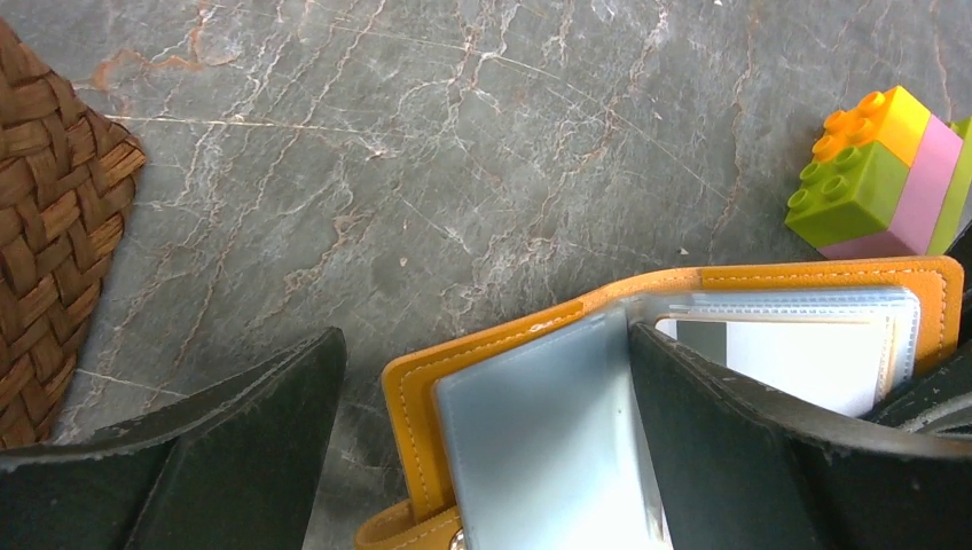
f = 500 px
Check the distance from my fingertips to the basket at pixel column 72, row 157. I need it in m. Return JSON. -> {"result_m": 0.113}
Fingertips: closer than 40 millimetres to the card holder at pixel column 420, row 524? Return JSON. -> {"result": false}
